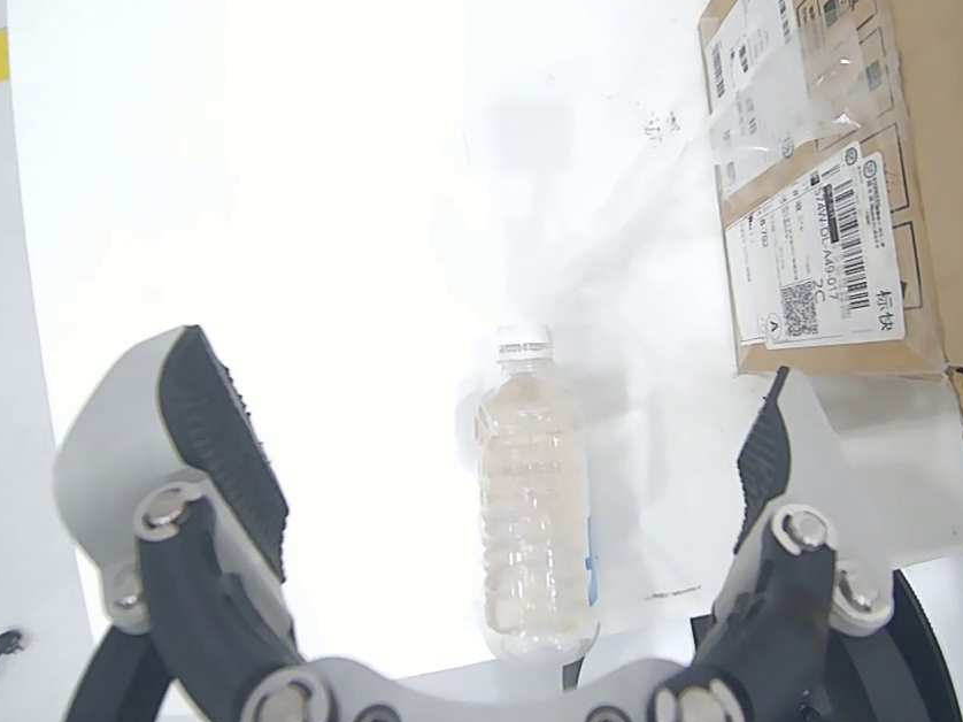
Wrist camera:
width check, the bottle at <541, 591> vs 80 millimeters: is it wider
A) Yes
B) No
B
